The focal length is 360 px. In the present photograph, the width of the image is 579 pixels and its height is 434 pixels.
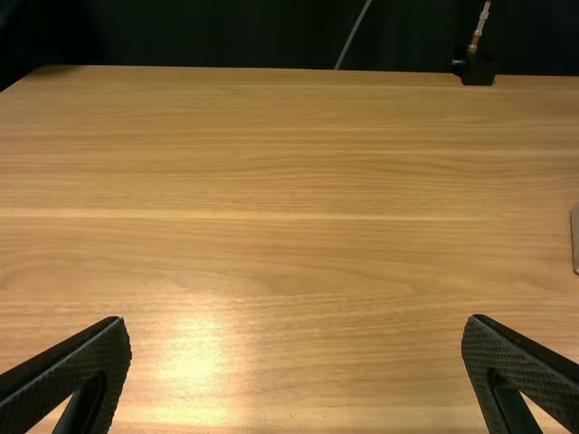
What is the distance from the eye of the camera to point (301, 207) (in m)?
0.32

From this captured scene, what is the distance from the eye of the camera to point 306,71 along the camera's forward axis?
565 mm

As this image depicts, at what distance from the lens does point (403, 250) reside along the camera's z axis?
285mm

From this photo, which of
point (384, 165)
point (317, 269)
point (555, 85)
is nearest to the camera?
point (317, 269)

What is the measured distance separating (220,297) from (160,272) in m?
0.05

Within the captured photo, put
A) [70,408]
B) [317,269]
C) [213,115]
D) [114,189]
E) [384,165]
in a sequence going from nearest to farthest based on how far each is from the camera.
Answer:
1. [70,408]
2. [317,269]
3. [114,189]
4. [384,165]
5. [213,115]

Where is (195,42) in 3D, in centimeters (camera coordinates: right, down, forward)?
(-15.6, -27.8, 56.7)

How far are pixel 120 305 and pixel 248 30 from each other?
0.48 metres

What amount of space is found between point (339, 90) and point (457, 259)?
32.4 cm

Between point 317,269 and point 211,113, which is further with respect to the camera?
point 211,113

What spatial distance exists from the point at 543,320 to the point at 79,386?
10.91 inches

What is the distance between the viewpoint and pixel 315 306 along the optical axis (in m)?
0.24

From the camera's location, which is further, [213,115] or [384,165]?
[213,115]

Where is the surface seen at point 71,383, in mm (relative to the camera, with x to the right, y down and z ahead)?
(-40, 30, 63)

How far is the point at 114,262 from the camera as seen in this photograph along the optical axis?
0.883 ft

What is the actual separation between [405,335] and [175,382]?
5.69 inches

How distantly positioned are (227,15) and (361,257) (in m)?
0.46

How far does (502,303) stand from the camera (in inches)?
9.82

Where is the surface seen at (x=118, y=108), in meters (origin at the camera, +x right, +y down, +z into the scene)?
(-0.228, -0.140, 0.459)

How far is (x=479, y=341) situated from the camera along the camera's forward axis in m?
0.07

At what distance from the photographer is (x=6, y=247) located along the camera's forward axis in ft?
0.91

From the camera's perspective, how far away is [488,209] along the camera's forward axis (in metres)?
0.33

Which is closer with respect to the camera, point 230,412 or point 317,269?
point 230,412
